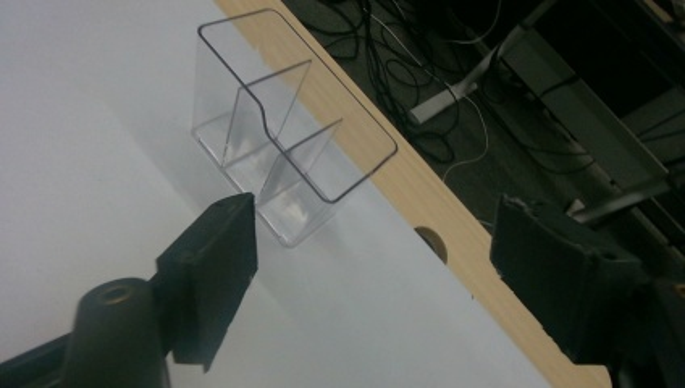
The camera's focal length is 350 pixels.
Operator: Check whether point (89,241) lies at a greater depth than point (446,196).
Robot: No.
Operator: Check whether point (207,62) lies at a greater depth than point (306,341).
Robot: No.
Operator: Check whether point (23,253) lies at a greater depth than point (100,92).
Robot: No.
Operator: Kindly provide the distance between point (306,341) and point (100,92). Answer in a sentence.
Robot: It's about 245 mm.
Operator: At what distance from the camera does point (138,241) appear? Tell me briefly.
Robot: Maybe 236 mm.
